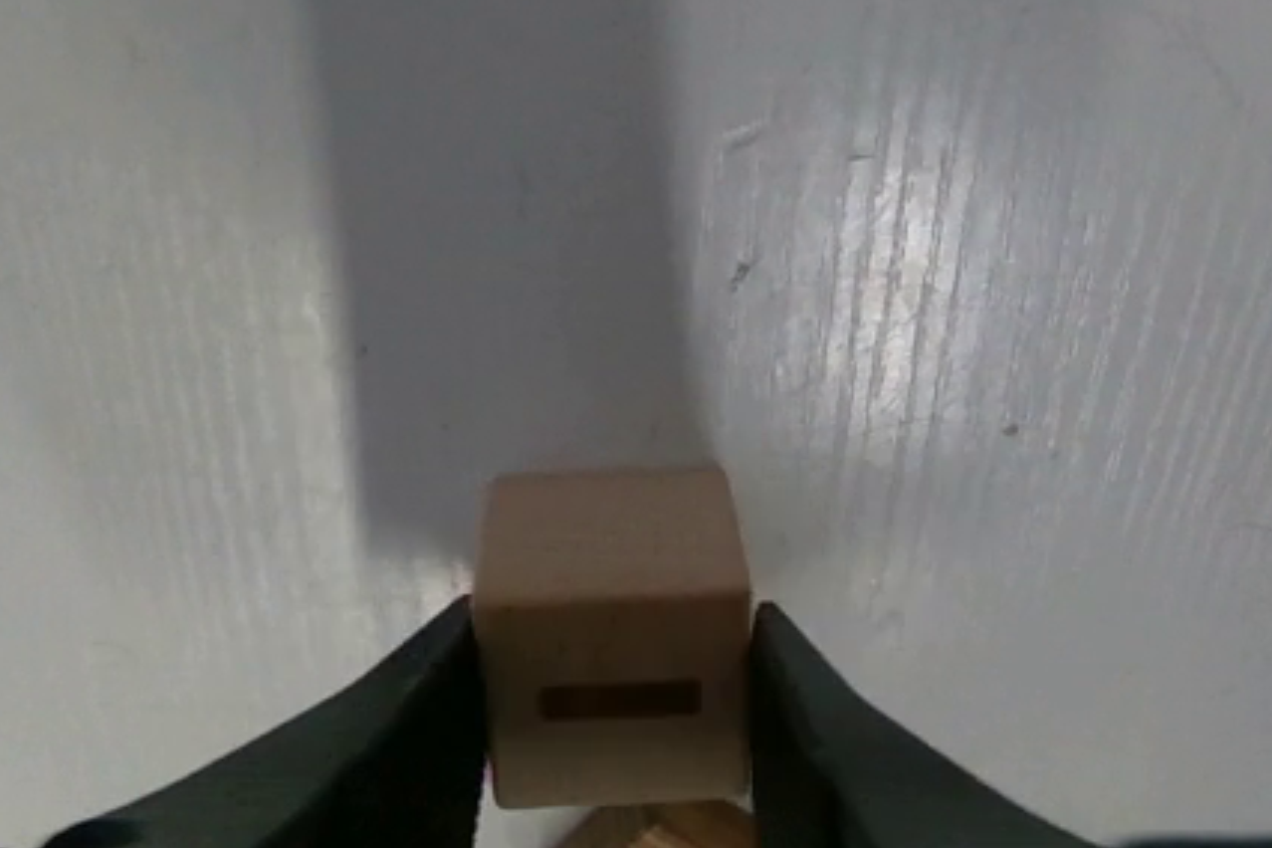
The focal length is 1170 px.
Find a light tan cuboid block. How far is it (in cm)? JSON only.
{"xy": [610, 583], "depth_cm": 12.6}
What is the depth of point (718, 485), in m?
0.14
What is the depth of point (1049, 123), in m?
0.13
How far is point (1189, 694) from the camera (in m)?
0.17
